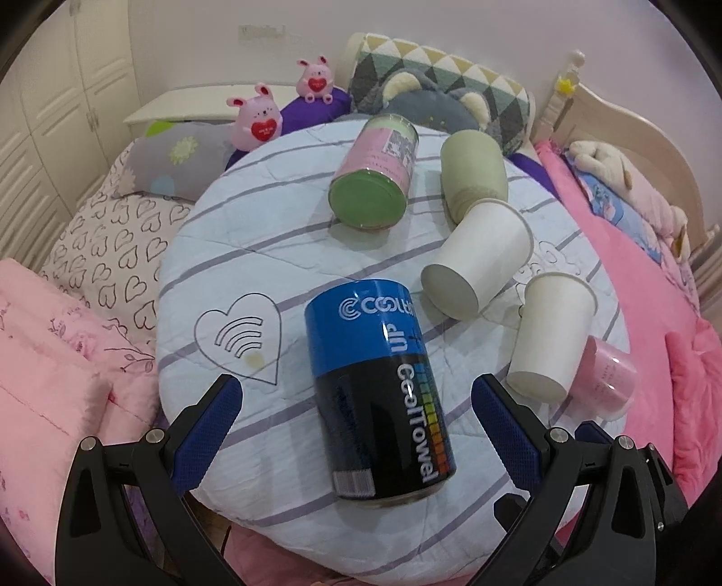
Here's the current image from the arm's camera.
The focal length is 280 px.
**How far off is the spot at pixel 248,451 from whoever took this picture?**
It's about 14.3 centimeters away.

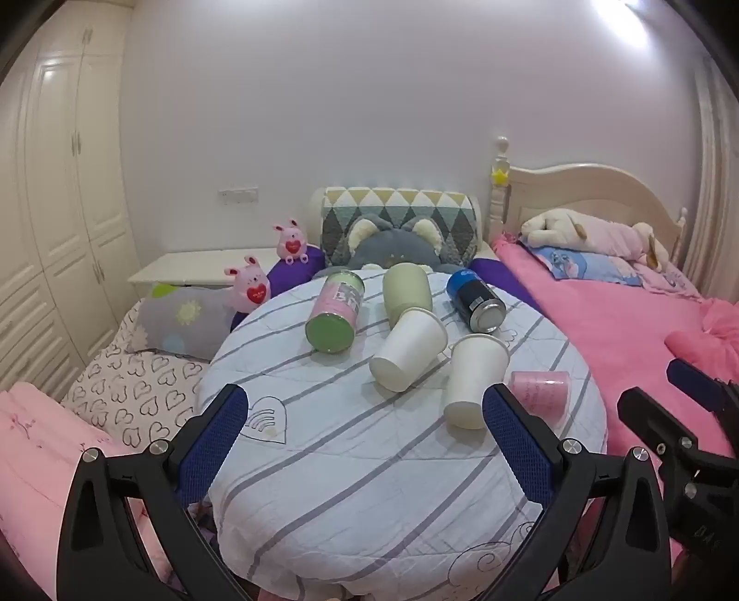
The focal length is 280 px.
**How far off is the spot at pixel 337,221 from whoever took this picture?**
It's about 115.0 centimeters away.

